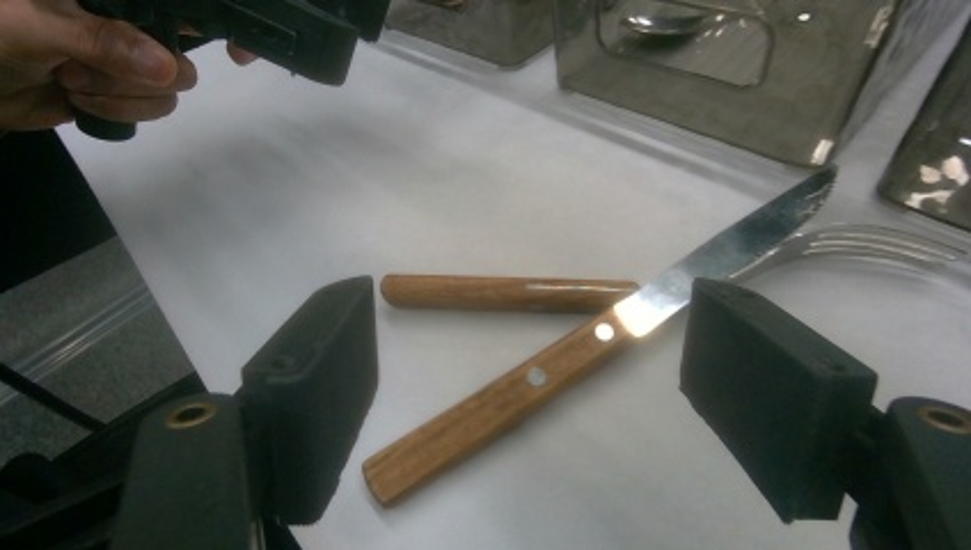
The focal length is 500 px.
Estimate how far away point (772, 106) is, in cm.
20.8
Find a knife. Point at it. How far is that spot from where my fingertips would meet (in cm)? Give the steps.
Where the fingertips would meet: pixel (524, 304), depth: about 11.2 cm
Knife: pixel (408, 464), depth: about 15.0 cm
Ahead = object depth - fingertip depth = 15.0 - 11.2 = 3.8 cm
Right of the fingertips: about -3.2 cm
Down from the fingertips: about 5.1 cm
Total distance = sqrt(ahead^2 + right^2 + down^2) = sqrt(3.8^2 + (-3.2)^2 + 5.1^2) = 7.1 cm
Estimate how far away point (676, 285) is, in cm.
17.4
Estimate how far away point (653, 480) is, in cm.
14.8
